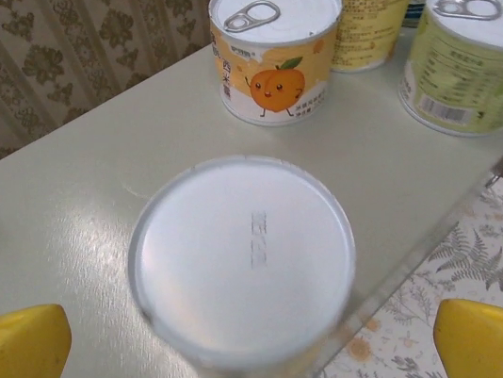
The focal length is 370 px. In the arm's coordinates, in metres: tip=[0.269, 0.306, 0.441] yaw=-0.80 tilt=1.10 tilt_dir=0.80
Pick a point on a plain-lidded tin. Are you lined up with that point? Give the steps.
Plain-lidded tin: pixel (241, 257)
Going straight down, the gripper lands at: (254, 336)
Gap right in the picture ~ -0.004 m
Gap up in the picture ~ 0.025 m
Picture right, in the arm's axes = (cos(yaw), sin(yaw)) = (cos(-0.80), sin(-0.80)) = (0.697, -0.717)
Picture up, in the arm's axes = (-sin(yaw), cos(yaw)) = (0.717, 0.697)
Move = gap right * picture right + gap up * picture up = -0.004 * (0.697, -0.717) + 0.025 * (0.717, 0.697) = (0.015, 0.020) m
New position = tip + move = (0.269, 0.306) + (0.015, 0.020) = (0.284, 0.326) m
Length of the move = sqrt(0.015**2 + 0.020**2) = 0.025 m
Lined up (within 0.02 m)? 0.025 >= 0.02, so no
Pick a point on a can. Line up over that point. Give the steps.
Can: pixel (273, 19)
Going straight down, the gripper lands at: (254, 336)
Gap right in the picture ~ 0.015 m
Gap up in the picture ~ 0.163 m
Picture right, in the arm's axes = (cos(yaw), sin(yaw)) = (cos(-0.80), sin(-0.80)) = (0.697, -0.717)
Picture up, in the arm's axes = (-sin(yaw), cos(yaw)) = (0.717, 0.697)
Move = gap right * picture right + gap up * picture up = 0.015 * (0.697, -0.717) + 0.163 * (0.717, 0.697) = (0.127, 0.103) m
New position = tip + move = (0.269, 0.306) + (0.127, 0.103) = (0.396, 0.409) m
Length of the move = sqrt(0.127**2 + 0.103**2) = 0.164 m
Lined up before moving (within 0.02 m)? 0.164 >= 0.02, so no
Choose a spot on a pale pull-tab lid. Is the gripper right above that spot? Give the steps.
Pale pull-tab lid: pixel (241, 22)
Going straight down, the gripper lands at: (254, 336)
Gap right in the picture ~ -0.004 m
Gap up in the picture ~ 0.164 m
Picture right, in the arm's axes = (cos(yaw), sin(yaw)) = (cos(-0.80), sin(-0.80)) = (0.697, -0.717)
Picture up, in the arm's axes = (-sin(yaw), cos(yaw)) = (0.717, 0.697)
Move = gap right * picture right + gap up * picture up = -0.004 * (0.697, -0.717) + 0.164 * (0.717, 0.697) = (0.115, 0.117) m
New position = tip + move = (0.269, 0.306) + (0.115, 0.117) = (0.384, 0.423) m
Length of the move = sqrt(0.115**2 + 0.117**2) = 0.164 m
Lined up (within 0.02 m)? 0.164 >= 0.02, so no
